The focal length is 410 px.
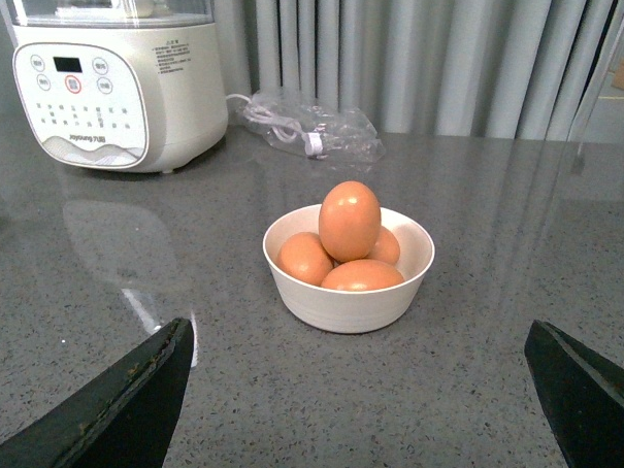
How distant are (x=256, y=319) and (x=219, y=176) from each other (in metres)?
0.27

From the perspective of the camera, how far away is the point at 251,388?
23.7 cm

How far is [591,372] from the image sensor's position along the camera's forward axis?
0.08 m

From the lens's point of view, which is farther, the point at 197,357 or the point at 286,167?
the point at 286,167

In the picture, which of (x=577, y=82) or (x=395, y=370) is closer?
(x=395, y=370)

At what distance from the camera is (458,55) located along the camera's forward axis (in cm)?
62.1

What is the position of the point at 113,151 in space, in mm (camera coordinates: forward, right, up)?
(463, -222, 93)

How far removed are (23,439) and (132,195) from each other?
44.0cm

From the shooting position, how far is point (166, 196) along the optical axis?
1.519 feet

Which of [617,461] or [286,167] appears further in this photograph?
[286,167]

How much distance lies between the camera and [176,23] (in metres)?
0.45

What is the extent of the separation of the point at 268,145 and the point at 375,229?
1.235ft

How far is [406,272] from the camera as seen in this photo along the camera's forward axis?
1.005ft

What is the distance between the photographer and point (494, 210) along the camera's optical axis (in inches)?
17.18

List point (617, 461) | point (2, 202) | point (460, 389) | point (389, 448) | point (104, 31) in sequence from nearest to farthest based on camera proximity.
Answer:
point (617, 461) < point (389, 448) < point (460, 389) < point (104, 31) < point (2, 202)

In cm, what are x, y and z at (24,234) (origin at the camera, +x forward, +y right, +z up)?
(38.9, -27.2, -0.1)

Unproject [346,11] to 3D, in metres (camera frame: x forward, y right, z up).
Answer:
(0.604, 0.050, 0.327)

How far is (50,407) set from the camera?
0.742 ft

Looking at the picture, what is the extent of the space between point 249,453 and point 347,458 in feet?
0.16

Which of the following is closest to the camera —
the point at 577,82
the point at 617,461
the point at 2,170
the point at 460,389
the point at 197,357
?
the point at 617,461

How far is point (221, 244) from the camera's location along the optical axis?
14.74 inches

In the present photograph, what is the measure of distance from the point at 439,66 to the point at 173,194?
46.0 centimetres

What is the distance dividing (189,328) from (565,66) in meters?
0.70
